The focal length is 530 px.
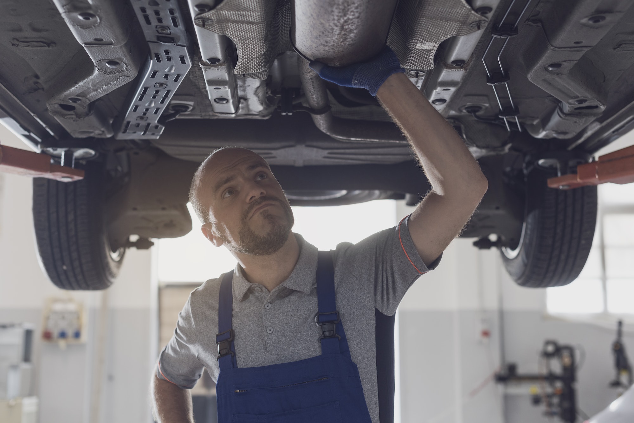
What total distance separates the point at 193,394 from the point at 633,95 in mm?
4618

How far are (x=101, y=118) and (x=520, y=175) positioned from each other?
1.45 meters

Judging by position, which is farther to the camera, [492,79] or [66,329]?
[66,329]

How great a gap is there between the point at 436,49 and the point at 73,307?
495cm

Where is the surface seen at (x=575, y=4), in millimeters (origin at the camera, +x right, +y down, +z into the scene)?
(447, -358, 911)

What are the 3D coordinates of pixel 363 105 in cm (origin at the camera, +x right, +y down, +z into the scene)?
(13, -31, 152)

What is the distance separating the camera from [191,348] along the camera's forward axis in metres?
1.54

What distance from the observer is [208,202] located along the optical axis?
1589 mm

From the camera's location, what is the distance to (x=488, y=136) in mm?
1552

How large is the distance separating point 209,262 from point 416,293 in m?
2.08

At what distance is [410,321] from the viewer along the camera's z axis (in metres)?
5.17

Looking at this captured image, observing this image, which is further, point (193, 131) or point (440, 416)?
point (440, 416)

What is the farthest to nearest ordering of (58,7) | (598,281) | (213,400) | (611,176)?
(598,281) → (213,400) → (611,176) → (58,7)

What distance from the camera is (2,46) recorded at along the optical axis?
1.11 m

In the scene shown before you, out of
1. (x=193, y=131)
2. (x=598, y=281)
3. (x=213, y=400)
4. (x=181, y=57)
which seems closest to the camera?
(x=181, y=57)

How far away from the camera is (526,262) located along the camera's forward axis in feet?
6.09

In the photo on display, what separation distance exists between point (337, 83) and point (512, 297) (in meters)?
4.99

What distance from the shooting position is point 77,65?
118 cm

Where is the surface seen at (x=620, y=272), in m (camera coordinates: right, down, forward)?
(3.38, 0.68, 5.86)

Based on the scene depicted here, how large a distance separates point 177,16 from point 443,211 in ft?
2.24

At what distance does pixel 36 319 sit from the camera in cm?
515

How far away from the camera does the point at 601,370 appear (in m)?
5.38
